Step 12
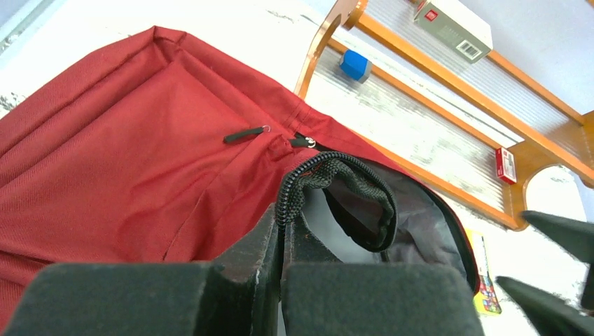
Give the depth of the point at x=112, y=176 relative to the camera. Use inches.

Roughly 10.5 inches from the viewpoint.

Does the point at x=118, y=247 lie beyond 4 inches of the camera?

yes

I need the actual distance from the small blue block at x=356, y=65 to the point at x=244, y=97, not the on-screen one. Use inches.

About 9.4 inches apart.

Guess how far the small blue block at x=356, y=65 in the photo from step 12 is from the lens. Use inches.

It's 20.3 inches away.

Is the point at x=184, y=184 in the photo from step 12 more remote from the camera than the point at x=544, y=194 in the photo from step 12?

no

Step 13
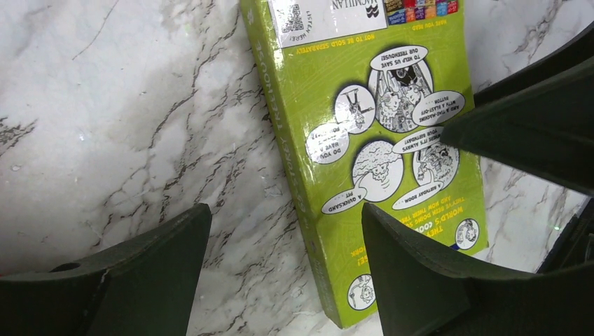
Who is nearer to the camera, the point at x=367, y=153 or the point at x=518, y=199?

The point at x=367, y=153 is the nearer one.

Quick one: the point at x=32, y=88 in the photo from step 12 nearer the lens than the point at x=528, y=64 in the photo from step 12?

yes

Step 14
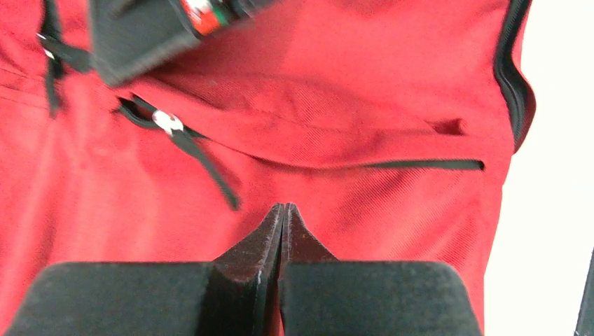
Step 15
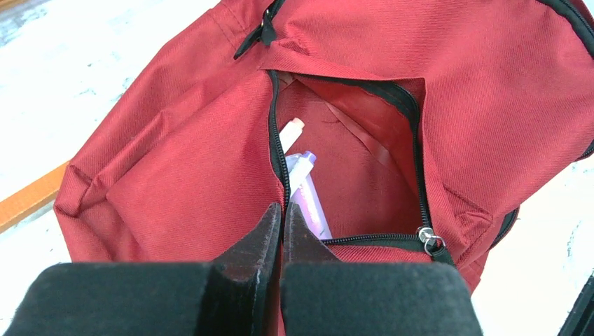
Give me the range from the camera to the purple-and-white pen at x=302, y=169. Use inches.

Somewhere near 9.0 inches.

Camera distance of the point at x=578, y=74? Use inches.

About 8.8 inches from the camera.

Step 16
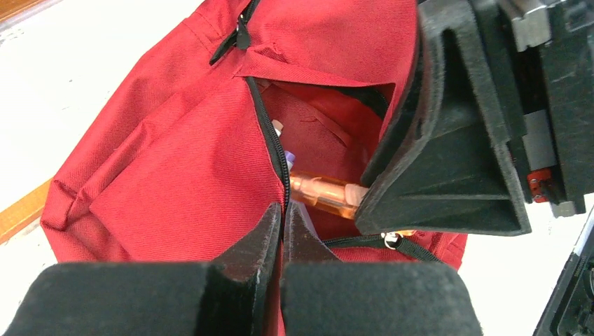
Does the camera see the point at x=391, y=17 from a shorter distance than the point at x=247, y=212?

no

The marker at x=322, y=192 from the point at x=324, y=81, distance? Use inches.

Approximately 3.3 inches.

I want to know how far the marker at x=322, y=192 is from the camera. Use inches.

I'd say 7.0 inches.

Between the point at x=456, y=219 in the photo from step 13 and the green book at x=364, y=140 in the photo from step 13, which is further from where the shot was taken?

That would be the point at x=456, y=219 in the photo from step 13.

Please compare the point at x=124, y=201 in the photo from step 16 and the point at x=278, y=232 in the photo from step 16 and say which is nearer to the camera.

The point at x=278, y=232 in the photo from step 16 is nearer the lens.

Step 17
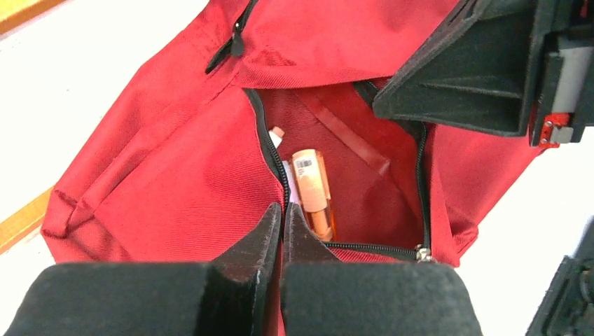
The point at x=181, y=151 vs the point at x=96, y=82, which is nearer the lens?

The point at x=181, y=151 is in front.

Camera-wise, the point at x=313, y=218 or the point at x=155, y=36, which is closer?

The nearer one is the point at x=313, y=218.

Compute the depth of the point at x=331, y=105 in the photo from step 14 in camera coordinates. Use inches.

The point at x=331, y=105 in the photo from step 14 sits about 7.0 inches away.

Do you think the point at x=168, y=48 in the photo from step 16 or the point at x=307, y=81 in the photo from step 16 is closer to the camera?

the point at x=307, y=81 in the photo from step 16

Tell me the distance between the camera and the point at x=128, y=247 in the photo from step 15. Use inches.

Roughly 8.9 inches from the viewpoint.

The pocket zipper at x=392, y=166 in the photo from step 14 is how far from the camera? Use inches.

Looks like 6.7 inches.

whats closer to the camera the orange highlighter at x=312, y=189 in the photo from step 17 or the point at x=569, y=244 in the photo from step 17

The orange highlighter at x=312, y=189 in the photo from step 17 is in front.

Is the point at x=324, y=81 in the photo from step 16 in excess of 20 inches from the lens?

no

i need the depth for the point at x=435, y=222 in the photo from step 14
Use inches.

Its depth is about 6.5 inches.

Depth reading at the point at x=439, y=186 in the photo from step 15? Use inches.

Maybe 7.3 inches.

